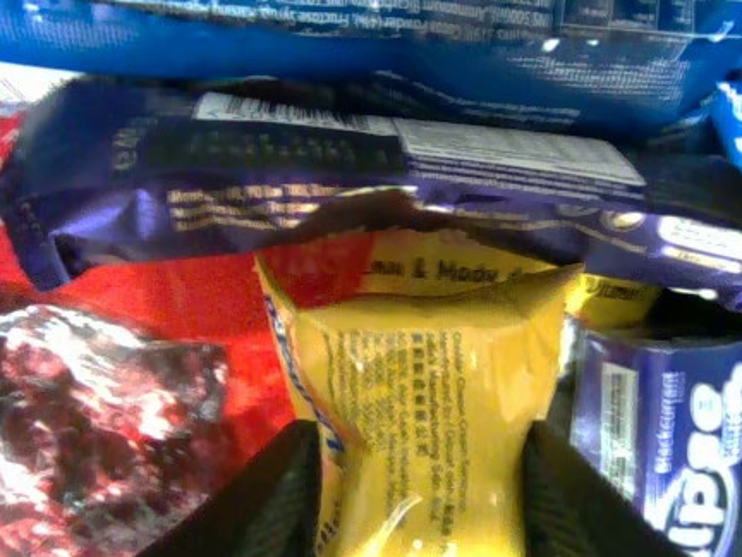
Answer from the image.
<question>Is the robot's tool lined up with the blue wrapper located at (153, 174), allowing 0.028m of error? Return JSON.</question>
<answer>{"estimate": false}</answer>
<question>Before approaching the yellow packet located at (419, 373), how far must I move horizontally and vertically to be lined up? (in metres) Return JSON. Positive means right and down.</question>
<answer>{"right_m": 0.002, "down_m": -0.016}</answer>
